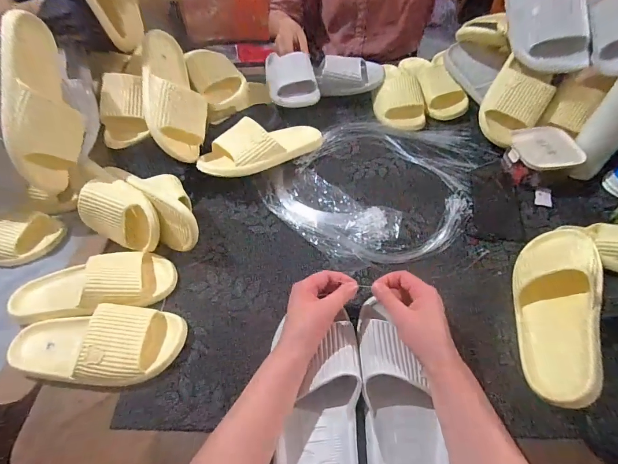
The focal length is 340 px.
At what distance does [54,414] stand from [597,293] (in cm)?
71.0

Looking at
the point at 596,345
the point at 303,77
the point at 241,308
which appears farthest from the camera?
the point at 303,77

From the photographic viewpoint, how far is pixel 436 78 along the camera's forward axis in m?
0.79

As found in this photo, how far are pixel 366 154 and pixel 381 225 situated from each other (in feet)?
0.67

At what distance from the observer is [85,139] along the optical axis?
1.970 ft

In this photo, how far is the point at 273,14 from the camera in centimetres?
102.1

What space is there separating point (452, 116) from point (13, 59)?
80.0 centimetres

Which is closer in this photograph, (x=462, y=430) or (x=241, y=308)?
(x=462, y=430)

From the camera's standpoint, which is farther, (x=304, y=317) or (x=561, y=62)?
(x=561, y=62)

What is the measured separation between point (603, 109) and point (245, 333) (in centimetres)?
70.1

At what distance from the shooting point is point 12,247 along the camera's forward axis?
578 mm

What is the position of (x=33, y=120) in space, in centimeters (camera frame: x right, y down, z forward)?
(-41.1, -16.7, 51.1)

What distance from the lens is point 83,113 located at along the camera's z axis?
0.60 metres

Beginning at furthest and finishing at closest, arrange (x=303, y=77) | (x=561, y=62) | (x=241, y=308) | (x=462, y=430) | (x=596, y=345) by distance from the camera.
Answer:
(x=303, y=77) > (x=561, y=62) > (x=241, y=308) > (x=596, y=345) > (x=462, y=430)

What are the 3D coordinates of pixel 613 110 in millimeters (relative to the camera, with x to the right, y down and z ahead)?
(511, -203, 575)

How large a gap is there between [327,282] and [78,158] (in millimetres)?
486

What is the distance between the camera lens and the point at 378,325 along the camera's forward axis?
448 mm

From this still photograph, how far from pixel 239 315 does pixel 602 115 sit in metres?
0.70

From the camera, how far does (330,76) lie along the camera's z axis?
801 mm

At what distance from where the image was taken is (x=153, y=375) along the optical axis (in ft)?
1.50

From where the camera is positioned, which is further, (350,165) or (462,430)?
(350,165)

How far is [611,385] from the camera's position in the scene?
41.9 cm

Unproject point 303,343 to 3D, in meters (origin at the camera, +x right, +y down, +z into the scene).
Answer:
(-0.007, 0.134, 0.410)
